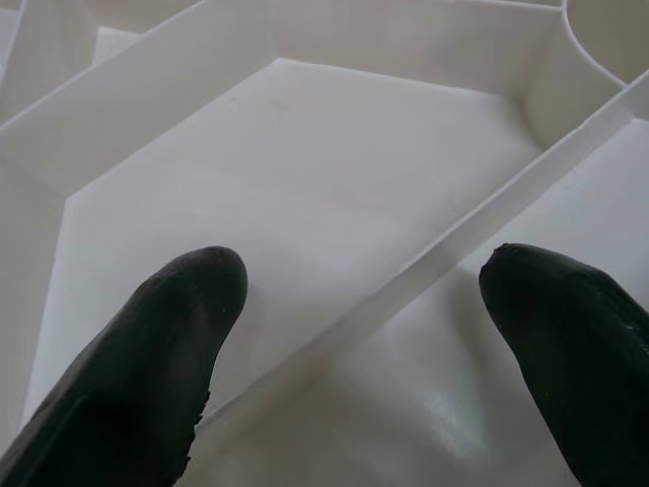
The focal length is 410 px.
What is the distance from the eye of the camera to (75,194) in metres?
0.157

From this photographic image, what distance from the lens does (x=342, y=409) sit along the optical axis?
0.103 metres

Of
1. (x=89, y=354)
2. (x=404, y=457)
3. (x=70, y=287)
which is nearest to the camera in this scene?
(x=89, y=354)

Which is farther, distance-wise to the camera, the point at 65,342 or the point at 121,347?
the point at 65,342

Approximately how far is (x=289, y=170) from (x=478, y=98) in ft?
0.255

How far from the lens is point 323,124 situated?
6.44 inches

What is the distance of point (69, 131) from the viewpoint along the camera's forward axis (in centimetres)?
14.5

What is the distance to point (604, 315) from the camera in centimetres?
6.4

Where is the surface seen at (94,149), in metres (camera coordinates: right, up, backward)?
(-0.088, 0.036, -0.154)

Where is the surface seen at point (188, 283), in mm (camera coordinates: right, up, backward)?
(-26, -7, -77)

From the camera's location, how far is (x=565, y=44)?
13.1 cm

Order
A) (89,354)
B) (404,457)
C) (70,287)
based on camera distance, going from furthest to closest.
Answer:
(70,287) > (404,457) > (89,354)

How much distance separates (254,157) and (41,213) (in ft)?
0.254

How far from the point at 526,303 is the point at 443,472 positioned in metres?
0.046

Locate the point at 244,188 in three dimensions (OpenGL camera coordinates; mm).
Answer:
(-31, 21, -154)

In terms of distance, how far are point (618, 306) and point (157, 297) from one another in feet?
0.247

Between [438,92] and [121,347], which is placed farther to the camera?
[438,92]

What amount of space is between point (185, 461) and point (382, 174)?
10.7 cm

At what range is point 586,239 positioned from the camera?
122 millimetres

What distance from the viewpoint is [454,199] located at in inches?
5.46

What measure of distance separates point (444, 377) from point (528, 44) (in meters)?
0.113

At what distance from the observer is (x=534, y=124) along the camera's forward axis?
14.8 centimetres

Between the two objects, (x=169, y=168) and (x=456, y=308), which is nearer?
(x=456, y=308)
